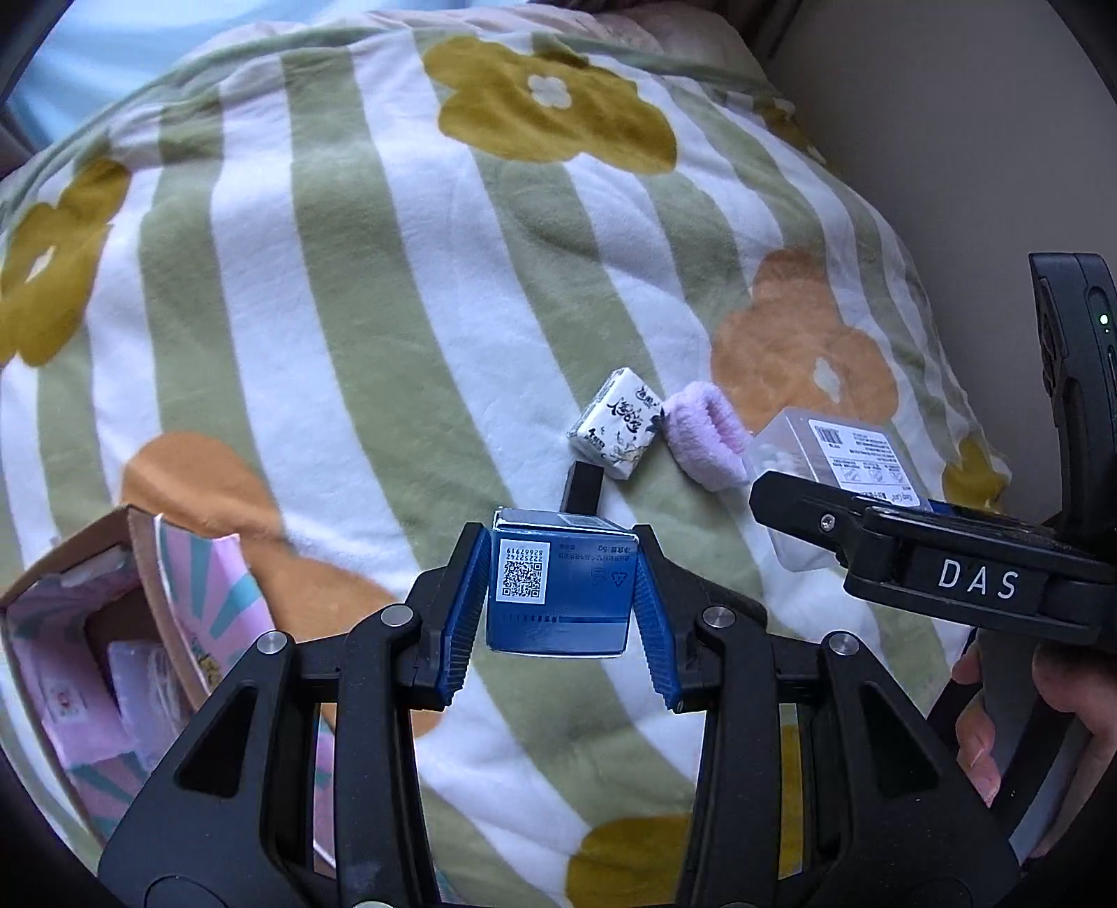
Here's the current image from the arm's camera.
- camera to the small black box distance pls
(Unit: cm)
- around 27.0 cm
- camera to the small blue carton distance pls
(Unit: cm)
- around 10.5 cm
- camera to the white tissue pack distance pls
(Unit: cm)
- around 28.2 cm
